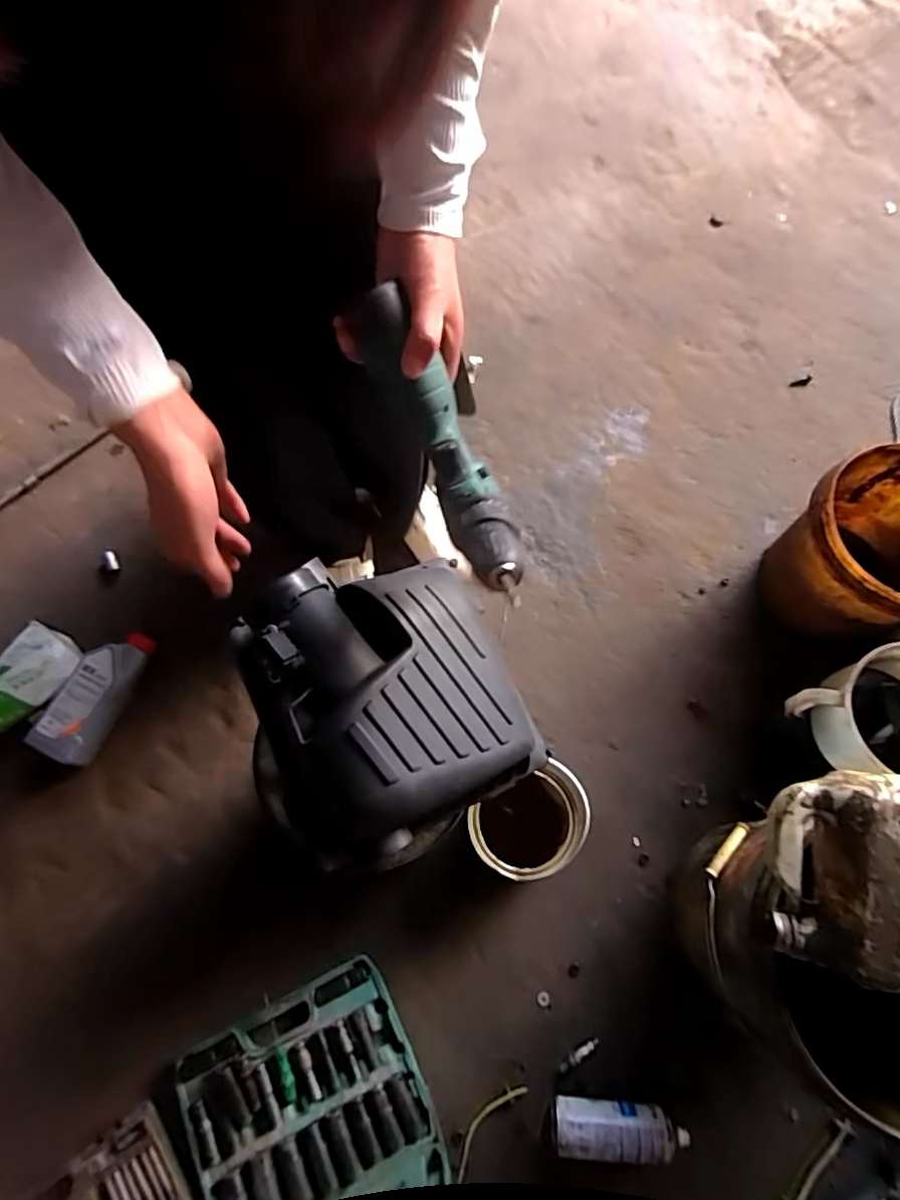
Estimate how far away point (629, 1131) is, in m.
0.811
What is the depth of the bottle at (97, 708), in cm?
104.9
